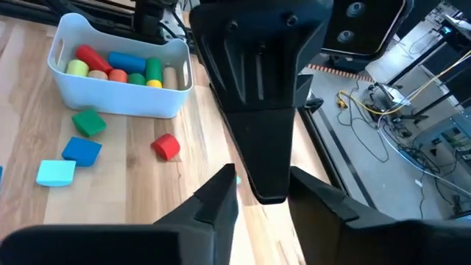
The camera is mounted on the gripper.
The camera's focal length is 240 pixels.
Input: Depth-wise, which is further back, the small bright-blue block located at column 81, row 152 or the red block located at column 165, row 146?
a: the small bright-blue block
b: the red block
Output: b
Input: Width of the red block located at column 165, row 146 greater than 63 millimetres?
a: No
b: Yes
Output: a
